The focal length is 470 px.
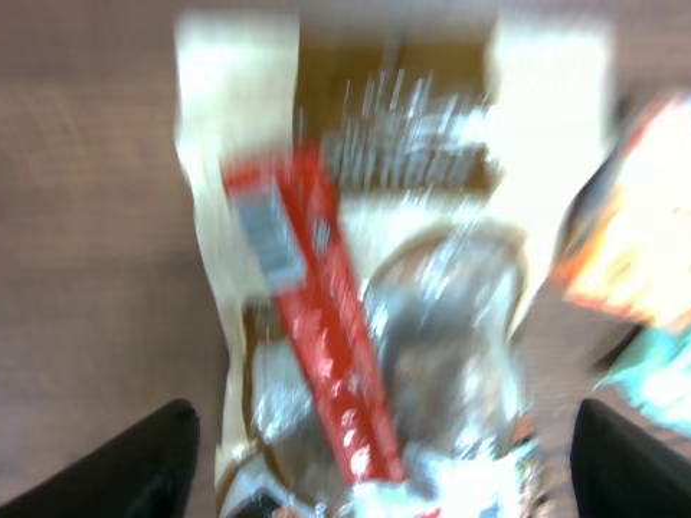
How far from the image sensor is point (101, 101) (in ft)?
0.600

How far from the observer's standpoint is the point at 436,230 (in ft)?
0.525

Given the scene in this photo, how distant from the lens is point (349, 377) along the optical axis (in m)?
0.169

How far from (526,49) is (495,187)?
0.175 feet

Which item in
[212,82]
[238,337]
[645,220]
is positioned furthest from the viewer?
[238,337]

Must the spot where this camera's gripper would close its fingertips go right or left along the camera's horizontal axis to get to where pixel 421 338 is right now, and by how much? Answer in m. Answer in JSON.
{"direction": "right", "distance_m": 0.022}

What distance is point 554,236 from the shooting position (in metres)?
0.172

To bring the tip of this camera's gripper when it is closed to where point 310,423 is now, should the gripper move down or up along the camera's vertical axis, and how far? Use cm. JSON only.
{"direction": "down", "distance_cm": 3.1}

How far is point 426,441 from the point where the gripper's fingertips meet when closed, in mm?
95

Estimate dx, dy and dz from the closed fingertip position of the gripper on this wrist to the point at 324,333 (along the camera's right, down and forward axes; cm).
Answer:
(-1.3, -0.8, 7.0)

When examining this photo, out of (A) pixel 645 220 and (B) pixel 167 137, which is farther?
(B) pixel 167 137

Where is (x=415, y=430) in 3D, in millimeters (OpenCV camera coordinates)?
(27, 66, 179)

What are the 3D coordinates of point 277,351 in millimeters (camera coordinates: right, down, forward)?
(-26, 36, 185)

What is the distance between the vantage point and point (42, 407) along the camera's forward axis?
0.726 ft

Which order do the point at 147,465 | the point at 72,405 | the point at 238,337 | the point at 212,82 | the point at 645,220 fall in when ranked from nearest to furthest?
the point at 147,465 < the point at 645,220 < the point at 212,82 < the point at 238,337 < the point at 72,405

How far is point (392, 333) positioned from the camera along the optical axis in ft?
0.567

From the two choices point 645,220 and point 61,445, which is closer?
point 645,220

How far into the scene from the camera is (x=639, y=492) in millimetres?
62

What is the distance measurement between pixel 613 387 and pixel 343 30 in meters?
0.191

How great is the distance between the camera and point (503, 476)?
187mm

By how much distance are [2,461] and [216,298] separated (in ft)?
0.452

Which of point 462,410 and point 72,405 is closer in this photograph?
point 462,410

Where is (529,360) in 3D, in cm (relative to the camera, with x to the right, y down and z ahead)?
(8.2, 4.5, 20.2)

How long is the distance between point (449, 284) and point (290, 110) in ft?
0.278

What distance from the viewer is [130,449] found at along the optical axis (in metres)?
0.074

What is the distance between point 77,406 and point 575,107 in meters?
0.245
